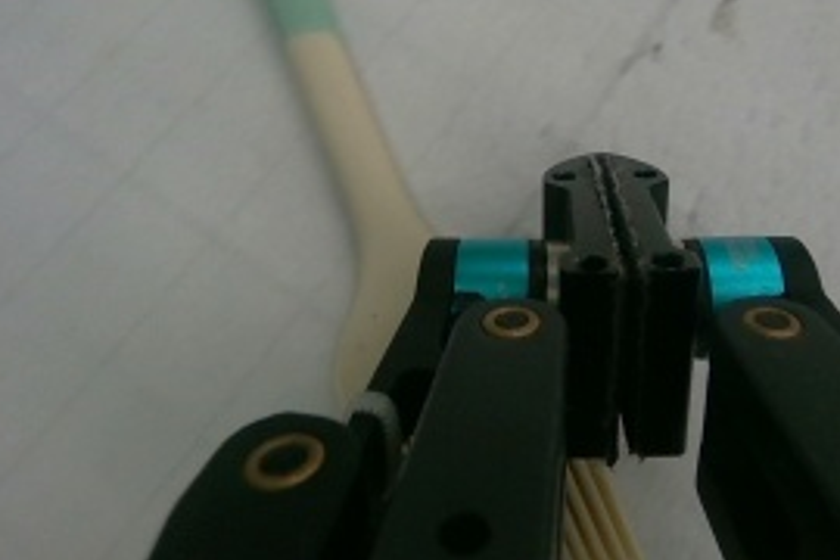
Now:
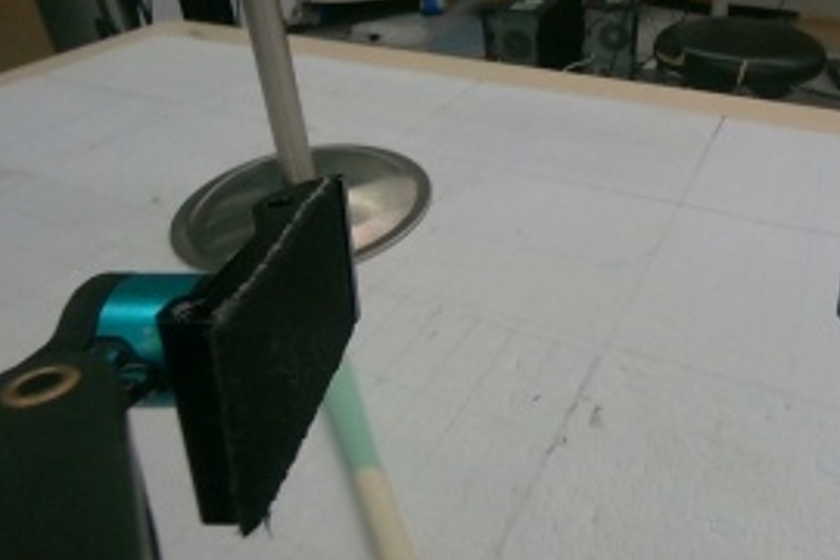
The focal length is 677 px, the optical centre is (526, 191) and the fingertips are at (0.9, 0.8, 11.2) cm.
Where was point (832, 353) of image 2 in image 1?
out of view
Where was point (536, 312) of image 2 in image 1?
out of view
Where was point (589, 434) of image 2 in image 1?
[707, 45]
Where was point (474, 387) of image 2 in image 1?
out of view
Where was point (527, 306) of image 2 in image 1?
out of view
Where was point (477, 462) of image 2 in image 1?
[482, 63]
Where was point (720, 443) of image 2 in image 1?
out of view
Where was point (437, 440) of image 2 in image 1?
[409, 7]
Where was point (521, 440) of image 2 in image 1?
[572, 35]
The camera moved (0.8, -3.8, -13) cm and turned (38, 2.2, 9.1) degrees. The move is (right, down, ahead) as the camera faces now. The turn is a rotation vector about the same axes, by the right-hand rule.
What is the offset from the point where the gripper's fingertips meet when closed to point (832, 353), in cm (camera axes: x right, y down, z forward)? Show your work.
Match in image 1: out of view, so can't triangulate
Estimated depth ≈ 27.9 cm
Right of the camera = (x - centre x) * depth / focal length = (832 - 526) * 27.9 / 677 = 12.6 cm
Down from the camera = (y - centre y) * depth / focal length = (353 - 191) * 27.9 / 677 = 6.7 cm
From the fingertips = (right, down, depth) - fingertips = (12.6, 6.7, 27.9) - (0.9, 0.8, 11.2) = (11.7, 5.9, 16.7) cm
Between the fingers? no
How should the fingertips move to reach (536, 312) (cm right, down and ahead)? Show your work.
Match in image 1: out of view, so can't triangulate
Estimated depth ≈ 30.8 cm
Right of the camera = (x - centre x) * depth / focal length = (536 - 526) * 30.8 / 677 = 0.5 cm
Down from the camera = (y - centre y) * depth / focal length = (312 - 191) * 30.8 / 677 = 5.5 cm
From the fingertips = (right, down, depth) - fingertips = (0.5, 5.5, 30.8) - (0.9, 0.8, 11.2) = (-0.4, 4.7, 19.6) cm
Between the fingers? no
